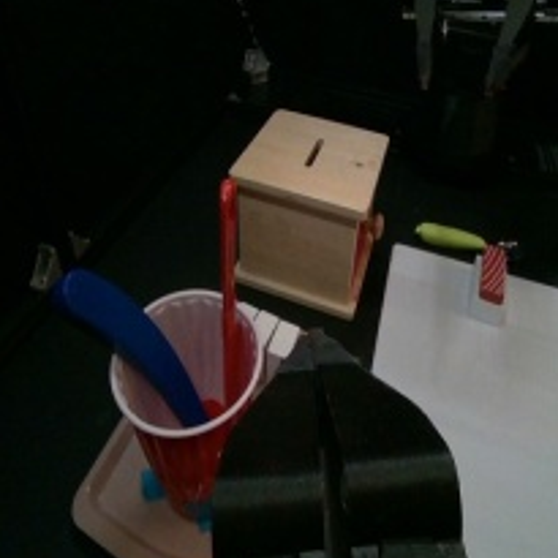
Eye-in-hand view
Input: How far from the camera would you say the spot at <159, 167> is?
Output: The depth of the spot at <159, 167> is 614 millimeters.
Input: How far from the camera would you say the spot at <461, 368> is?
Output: The depth of the spot at <461, 368> is 410 millimeters.
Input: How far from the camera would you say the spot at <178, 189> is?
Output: The depth of the spot at <178, 189> is 609 millimeters.
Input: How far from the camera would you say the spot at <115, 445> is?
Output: The depth of the spot at <115, 445> is 348 millimeters.
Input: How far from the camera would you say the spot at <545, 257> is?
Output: The depth of the spot at <545, 257> is 525 millimeters.
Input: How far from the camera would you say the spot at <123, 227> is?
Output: The depth of the spot at <123, 227> is 546 millimeters.
